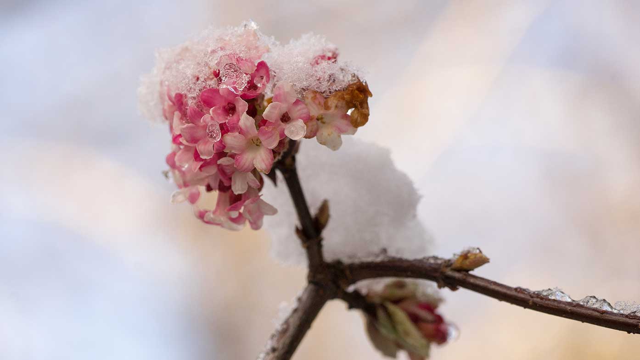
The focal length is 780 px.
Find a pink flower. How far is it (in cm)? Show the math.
Location: (251, 146)
Endpoints: (240, 118), (268, 172)
Size in the image = √((268 - 240)² + (172 - 118)²) = 61 px
Physical size ≈ 1.1 cm
Depth = focal length × physical size / size in the image = 780 × 1.1 / 61 = 14.1 cm
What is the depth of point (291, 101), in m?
0.141
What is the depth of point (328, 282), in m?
0.177
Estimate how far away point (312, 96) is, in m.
0.143
